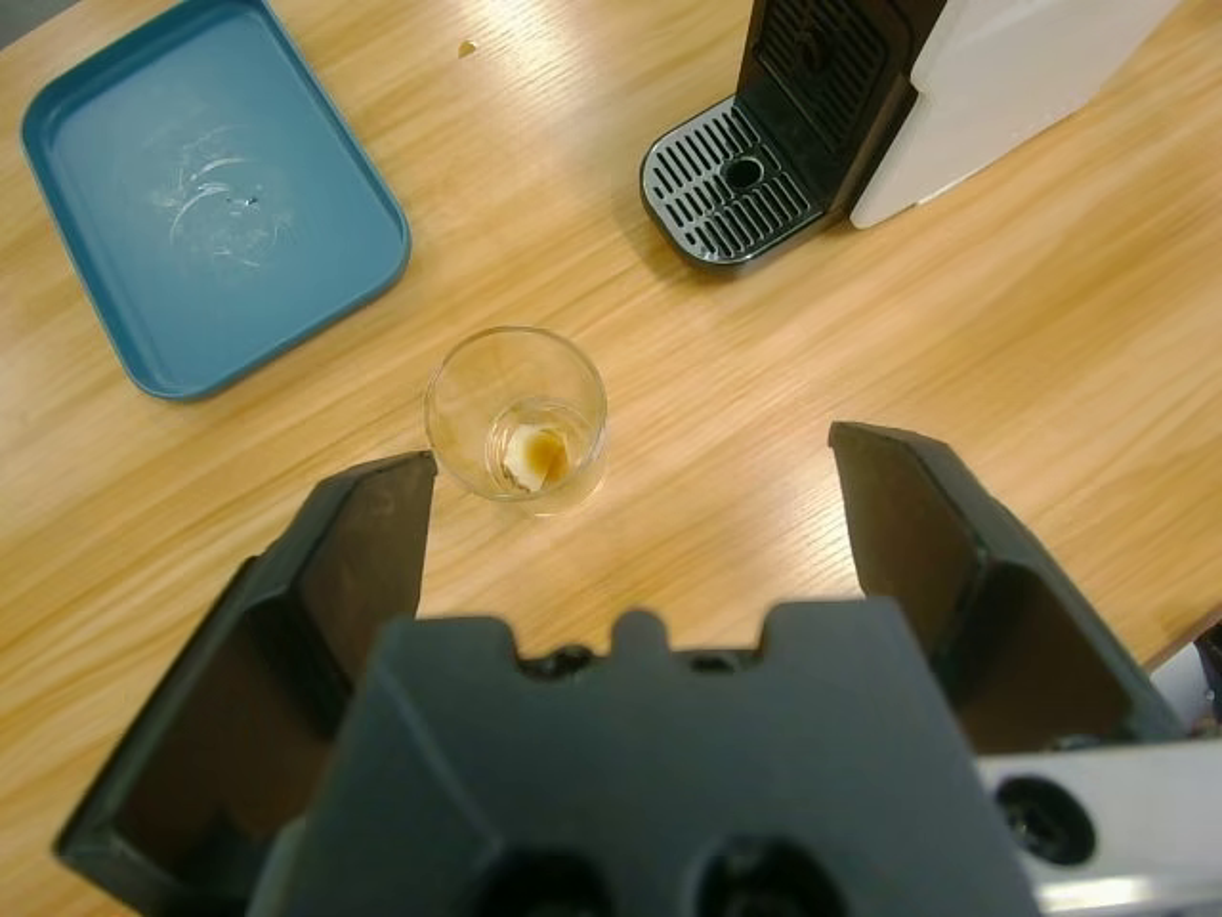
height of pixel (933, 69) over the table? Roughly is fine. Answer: Relative to the table, the height of pixel (933, 69) is 114 mm.
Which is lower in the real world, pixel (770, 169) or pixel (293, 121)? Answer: The one that's lower is pixel (293, 121).
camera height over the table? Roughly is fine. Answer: The camera is 294 mm above the table.
